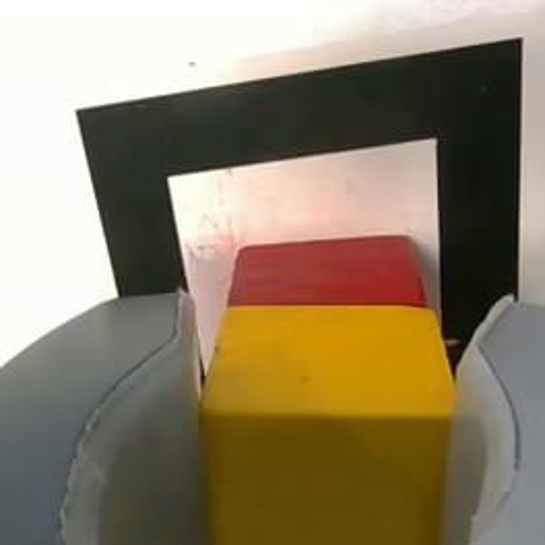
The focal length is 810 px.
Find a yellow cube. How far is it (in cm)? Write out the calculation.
Position in the image: (329, 401)
Opposite edges: (205, 452), (444, 452)
Size in the image = 444 - 205 = 239 px
True size ≈ 3.6 cm
Distance from the camera = focal length · true size / size in the image = 810 · 3.6 / 239 = 12.2 cm
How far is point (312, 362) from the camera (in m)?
0.133
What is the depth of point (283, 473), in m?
0.124
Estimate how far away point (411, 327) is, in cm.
14.1
